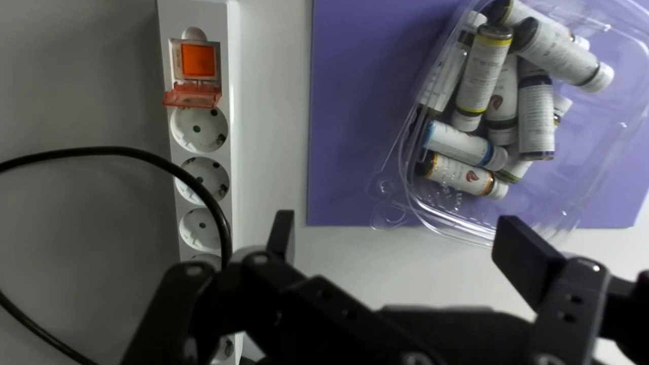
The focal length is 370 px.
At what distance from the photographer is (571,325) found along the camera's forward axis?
83mm

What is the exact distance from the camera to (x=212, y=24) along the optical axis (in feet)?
0.80

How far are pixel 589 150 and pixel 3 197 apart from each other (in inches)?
20.88

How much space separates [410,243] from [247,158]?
17.8cm

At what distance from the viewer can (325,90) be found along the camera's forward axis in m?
0.30

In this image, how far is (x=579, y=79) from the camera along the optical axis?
269mm

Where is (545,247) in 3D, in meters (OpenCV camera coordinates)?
(0.076, 0.022, 0.130)

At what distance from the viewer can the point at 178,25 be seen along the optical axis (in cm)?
24.3

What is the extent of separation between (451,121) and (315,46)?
0.12 meters

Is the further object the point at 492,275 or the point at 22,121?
the point at 492,275

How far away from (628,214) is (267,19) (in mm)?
391

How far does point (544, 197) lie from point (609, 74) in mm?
127

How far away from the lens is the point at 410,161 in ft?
1.07

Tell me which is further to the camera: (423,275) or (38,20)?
(423,275)

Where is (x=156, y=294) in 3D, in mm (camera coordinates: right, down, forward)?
(-45, 29, 99)

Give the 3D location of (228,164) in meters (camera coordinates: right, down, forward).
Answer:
(-0.075, -0.015, 0.287)

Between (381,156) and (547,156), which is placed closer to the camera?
(547,156)

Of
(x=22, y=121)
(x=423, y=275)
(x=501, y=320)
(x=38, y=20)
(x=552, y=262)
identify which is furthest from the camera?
(x=423, y=275)

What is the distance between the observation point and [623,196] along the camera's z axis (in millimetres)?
364

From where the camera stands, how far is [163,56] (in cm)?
25.1

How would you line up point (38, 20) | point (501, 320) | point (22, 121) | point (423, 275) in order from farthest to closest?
point (423, 275)
point (22, 121)
point (38, 20)
point (501, 320)

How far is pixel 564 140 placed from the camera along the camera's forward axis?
0.34 meters

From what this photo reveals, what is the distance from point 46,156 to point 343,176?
0.811ft
